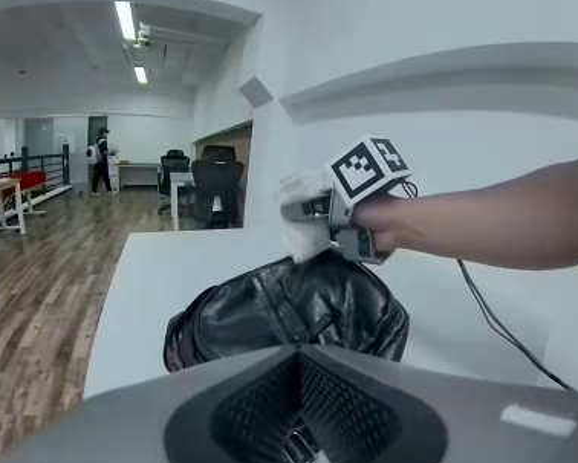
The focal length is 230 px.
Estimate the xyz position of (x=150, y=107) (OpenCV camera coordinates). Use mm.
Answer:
(-3184, -2854, 4538)

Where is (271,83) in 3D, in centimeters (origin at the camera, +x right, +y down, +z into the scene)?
(-12.7, -102.4, 144.1)

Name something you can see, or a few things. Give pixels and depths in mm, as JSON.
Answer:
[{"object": "backpack", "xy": [283, 309], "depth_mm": 348}]

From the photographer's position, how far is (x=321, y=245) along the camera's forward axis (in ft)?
1.237

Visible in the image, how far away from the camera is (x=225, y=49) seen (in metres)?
3.094

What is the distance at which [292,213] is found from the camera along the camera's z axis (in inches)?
14.05

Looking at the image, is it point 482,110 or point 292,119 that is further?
point 292,119

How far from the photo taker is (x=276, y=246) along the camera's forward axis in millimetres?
761

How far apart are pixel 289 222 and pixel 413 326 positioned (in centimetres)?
33.8

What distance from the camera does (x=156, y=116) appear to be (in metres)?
4.659

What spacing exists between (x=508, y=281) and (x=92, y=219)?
173.72 inches

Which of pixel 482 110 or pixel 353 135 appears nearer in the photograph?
pixel 482 110

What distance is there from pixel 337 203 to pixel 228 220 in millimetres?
2259

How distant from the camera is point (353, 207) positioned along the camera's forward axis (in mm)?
274

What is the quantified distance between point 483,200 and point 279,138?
1.557 m

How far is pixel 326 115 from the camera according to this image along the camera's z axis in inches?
51.00

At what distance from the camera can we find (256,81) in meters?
1.441

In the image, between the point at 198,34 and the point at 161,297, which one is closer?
the point at 161,297
